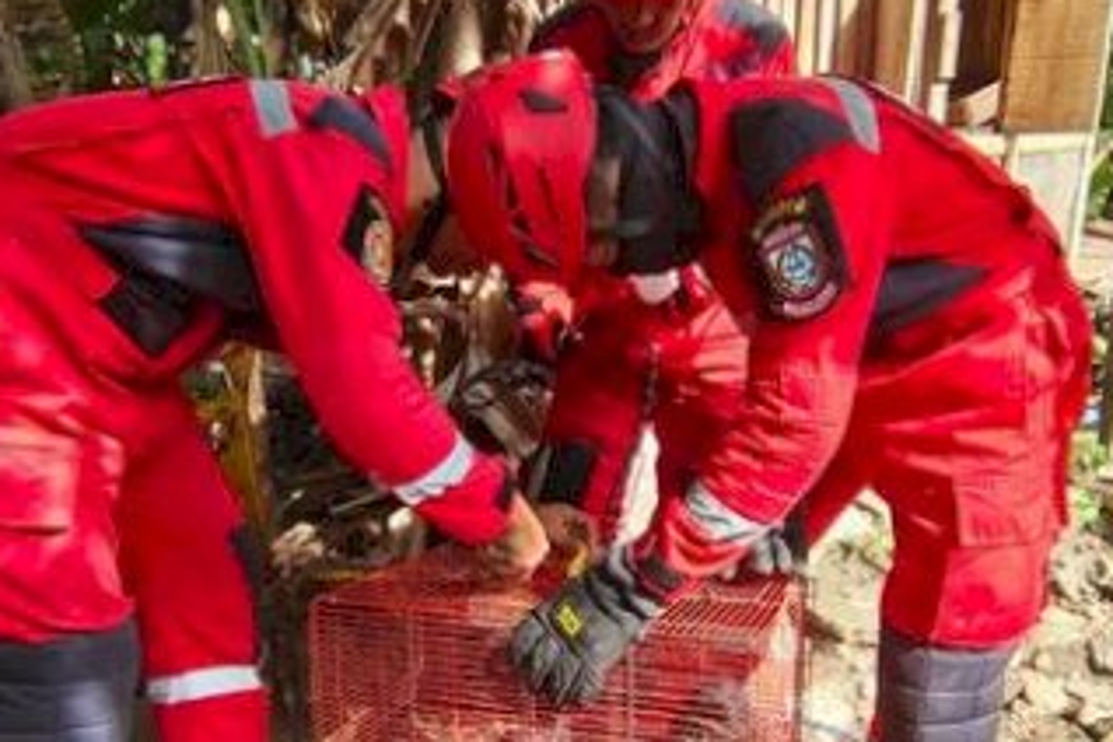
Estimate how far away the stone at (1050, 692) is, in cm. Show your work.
Endpoints: (1010, 694), (1080, 701)
Physical size ≈ 18.1 cm
Size in the image = sqrt((1080 - 1010)^2 + (701 - 694)^2) = 70 px
Focal length ≈ 1260 px
Distance from the camera = focal length * physical size / size in the image = 1260 * 18.1 / 70 = 325.8 cm
